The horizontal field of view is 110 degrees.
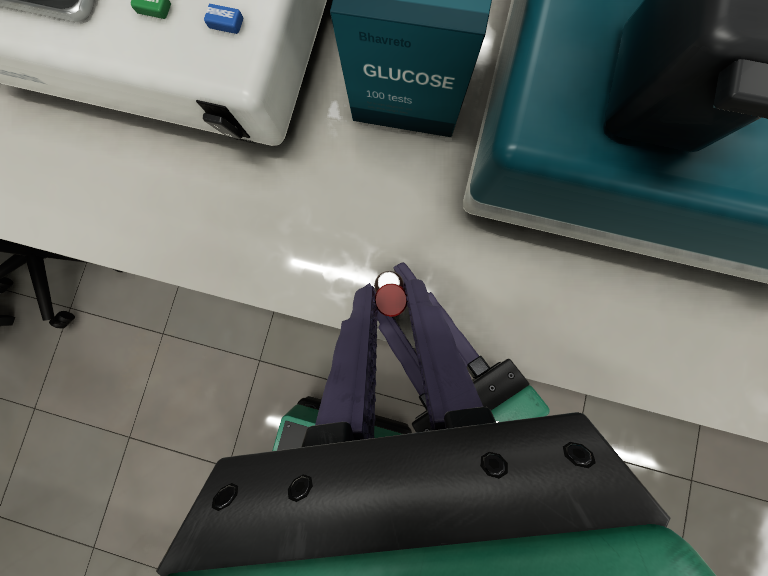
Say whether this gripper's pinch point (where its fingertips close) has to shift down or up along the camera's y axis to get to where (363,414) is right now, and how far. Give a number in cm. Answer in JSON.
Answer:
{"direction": "down", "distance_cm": 3.2}

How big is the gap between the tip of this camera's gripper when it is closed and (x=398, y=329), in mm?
57

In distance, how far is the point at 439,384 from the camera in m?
0.08

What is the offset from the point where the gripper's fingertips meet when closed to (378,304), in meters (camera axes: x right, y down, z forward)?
(-0.007, 0.005, -0.008)

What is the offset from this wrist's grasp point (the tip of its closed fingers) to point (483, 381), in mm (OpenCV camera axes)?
(63, 58, 15)

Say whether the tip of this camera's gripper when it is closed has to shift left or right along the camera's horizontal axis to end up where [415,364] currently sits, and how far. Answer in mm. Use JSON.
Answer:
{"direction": "right", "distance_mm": 20}

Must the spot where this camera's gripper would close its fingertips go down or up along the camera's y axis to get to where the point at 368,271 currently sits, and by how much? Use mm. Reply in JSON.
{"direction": "up", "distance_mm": 20}

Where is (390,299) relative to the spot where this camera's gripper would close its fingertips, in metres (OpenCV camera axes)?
(0.000, 0.002, -0.008)

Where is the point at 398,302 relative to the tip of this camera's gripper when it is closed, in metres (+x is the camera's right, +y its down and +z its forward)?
(0.004, 0.004, -0.008)

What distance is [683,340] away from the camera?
242mm

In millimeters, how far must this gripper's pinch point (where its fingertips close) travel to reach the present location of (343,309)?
98

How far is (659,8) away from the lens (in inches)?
5.12

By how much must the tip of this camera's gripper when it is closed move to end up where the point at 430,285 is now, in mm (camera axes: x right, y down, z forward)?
(39, -7, 86)

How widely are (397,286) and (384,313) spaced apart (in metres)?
0.02

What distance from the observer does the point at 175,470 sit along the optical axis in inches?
39.67

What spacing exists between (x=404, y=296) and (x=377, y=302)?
0.64 inches

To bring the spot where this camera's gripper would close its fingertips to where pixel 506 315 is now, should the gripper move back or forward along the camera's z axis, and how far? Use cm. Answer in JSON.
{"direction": "forward", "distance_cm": 8.2}

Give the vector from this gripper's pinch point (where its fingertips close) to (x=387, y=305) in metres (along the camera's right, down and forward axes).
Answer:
(-0.002, 0.006, -0.008)

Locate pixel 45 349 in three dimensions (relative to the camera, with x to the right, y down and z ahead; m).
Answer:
(-1.332, 0.242, 1.068)

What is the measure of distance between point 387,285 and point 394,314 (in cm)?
1.8
